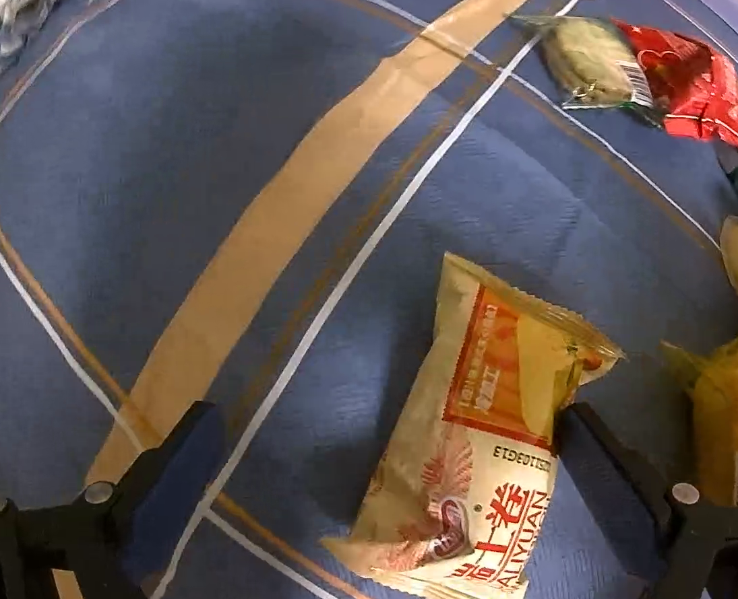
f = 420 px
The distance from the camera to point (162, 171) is 14.3 cm.
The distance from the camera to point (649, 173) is 15.6 cm.
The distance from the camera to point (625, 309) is 13.9 cm.
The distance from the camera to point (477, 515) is 9.4 cm.
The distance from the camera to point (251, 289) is 13.4 cm.
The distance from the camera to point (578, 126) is 15.9 cm.
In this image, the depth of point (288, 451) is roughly 12.3 cm.
